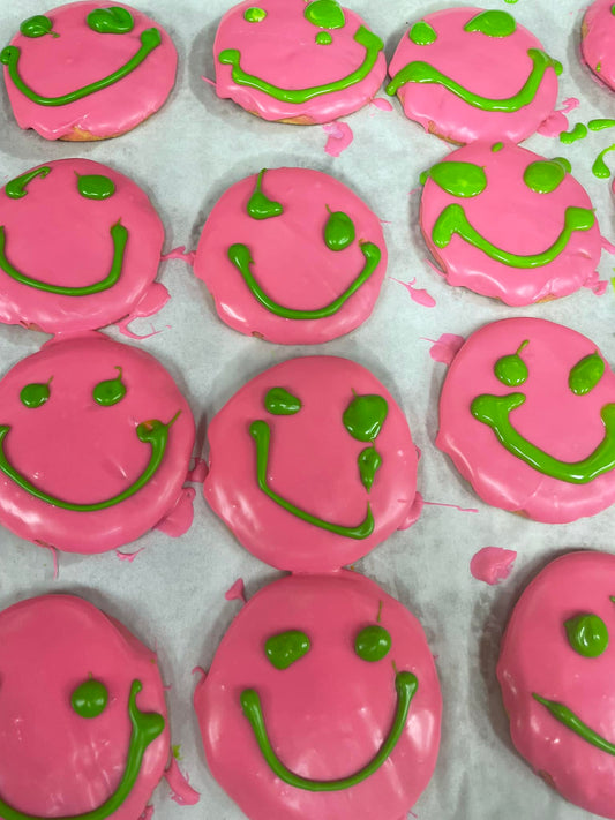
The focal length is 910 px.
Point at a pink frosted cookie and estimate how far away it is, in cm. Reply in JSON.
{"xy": [310, 465], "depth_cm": 36.5}
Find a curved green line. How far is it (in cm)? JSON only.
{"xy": [383, 753], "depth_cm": 33.6}
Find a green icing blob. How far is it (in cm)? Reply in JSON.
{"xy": [493, 24], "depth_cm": 44.3}
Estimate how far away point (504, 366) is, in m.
0.386
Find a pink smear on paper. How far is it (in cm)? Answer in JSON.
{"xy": [180, 785], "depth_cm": 34.7}
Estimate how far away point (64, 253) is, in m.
0.391
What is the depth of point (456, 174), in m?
0.415
